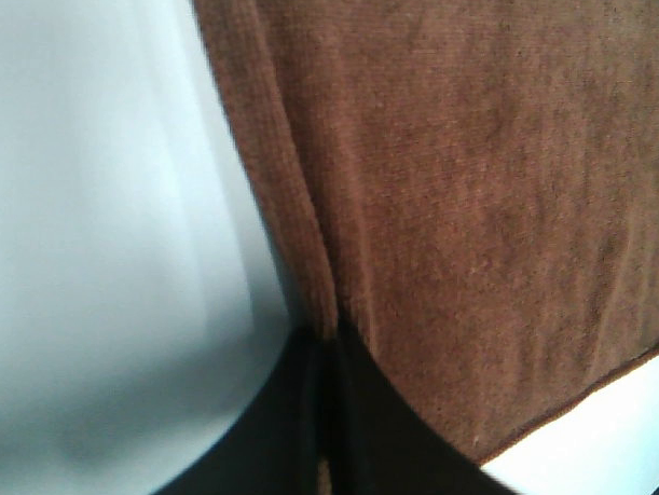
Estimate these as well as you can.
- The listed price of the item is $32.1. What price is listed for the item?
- $32.1
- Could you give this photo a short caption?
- A close-up of a fabric edge at a dark gripper.
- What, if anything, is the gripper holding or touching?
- The edge of a brown cloth
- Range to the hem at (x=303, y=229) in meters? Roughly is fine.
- 0.11 m.
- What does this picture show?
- It shows a piece of brown cloth on a pale, smooth surface, with dark gripper fingers at the bottom of the view.
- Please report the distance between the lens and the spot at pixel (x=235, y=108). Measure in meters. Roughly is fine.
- 0.10 m.
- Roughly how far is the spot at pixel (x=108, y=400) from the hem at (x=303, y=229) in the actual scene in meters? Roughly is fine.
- 0.05 m.
